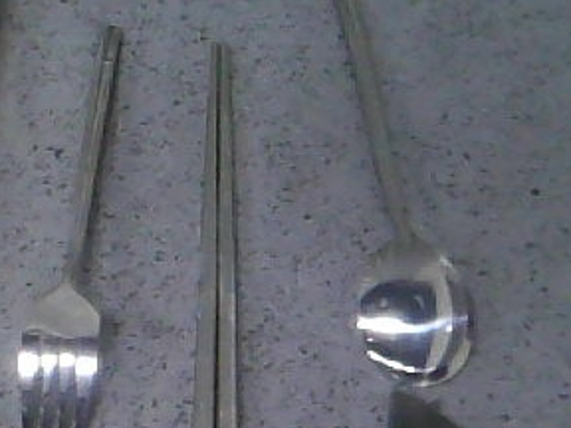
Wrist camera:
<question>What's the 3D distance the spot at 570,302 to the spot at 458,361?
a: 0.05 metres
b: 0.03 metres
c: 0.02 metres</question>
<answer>a</answer>
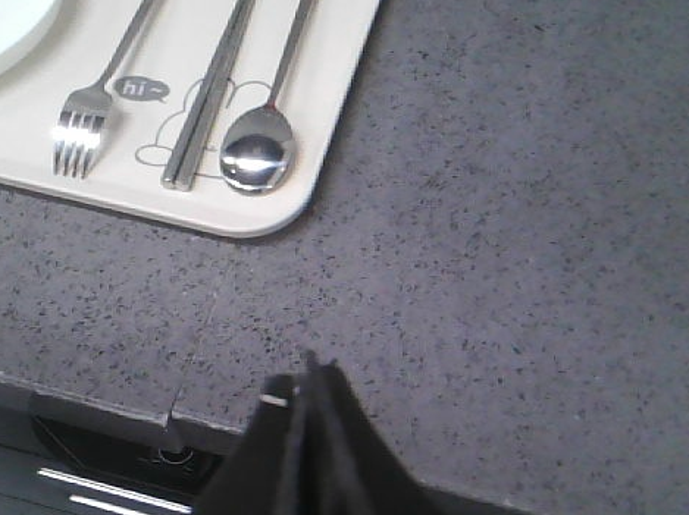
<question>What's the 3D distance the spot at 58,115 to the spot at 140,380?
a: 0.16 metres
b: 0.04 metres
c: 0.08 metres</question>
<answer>a</answer>
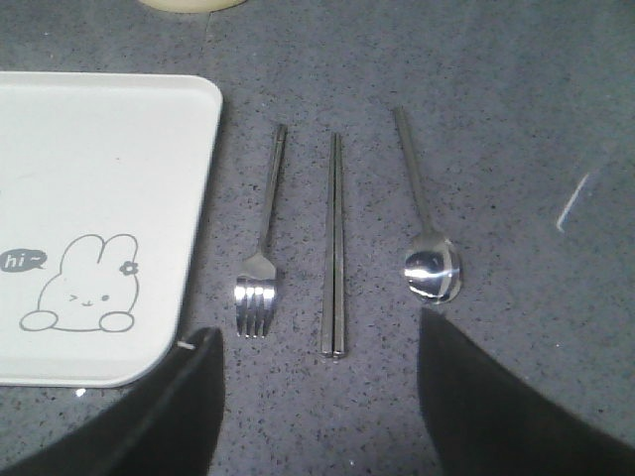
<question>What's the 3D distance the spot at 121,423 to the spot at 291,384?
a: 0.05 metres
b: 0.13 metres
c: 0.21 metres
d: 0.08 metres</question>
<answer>c</answer>
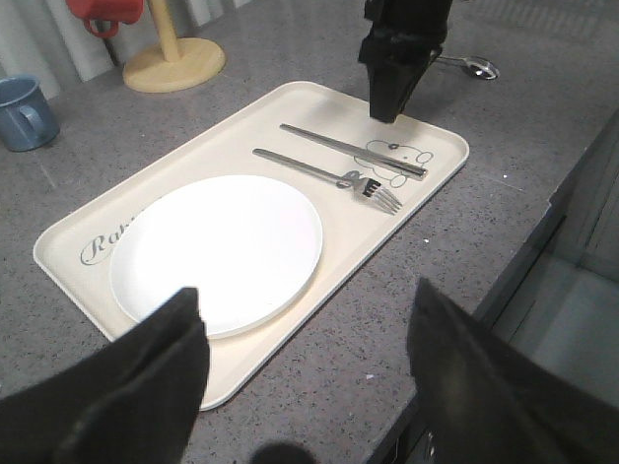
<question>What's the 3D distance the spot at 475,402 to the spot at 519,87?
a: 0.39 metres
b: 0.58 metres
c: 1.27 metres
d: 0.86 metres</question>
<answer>b</answer>
